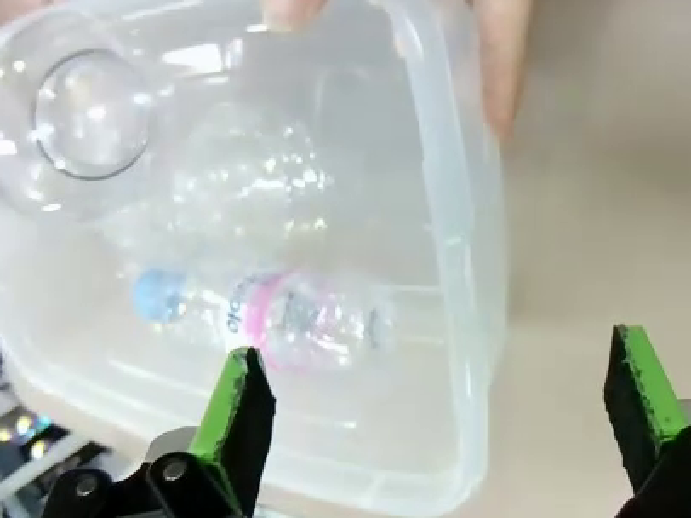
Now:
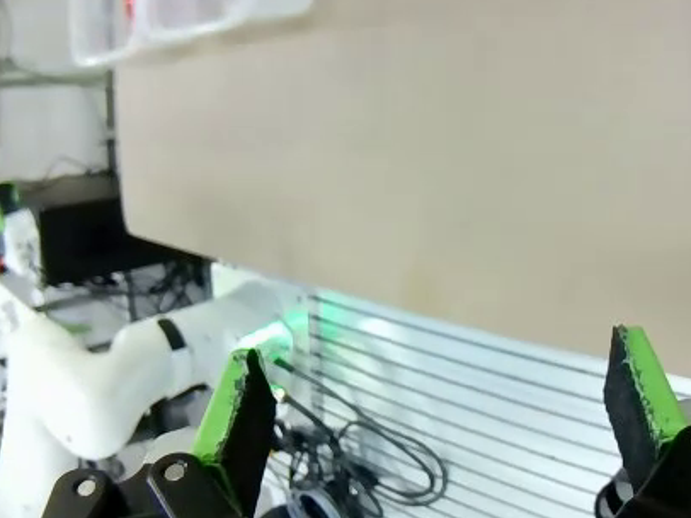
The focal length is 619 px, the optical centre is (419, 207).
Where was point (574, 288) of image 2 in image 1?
out of view
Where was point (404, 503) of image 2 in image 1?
out of view
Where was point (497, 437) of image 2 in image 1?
out of view
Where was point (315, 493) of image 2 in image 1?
out of view
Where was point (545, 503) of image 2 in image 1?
out of view
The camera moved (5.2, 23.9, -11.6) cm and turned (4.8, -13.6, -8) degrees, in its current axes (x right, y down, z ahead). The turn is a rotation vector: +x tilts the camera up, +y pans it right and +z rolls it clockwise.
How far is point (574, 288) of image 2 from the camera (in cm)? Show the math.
Same point in image 1: out of view, so can't triangulate
Depth by eye ≈ 47.3 cm
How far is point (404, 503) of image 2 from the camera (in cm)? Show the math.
Same point in image 1: out of view, so can't triangulate
Depth by eye ≈ 82.9 cm
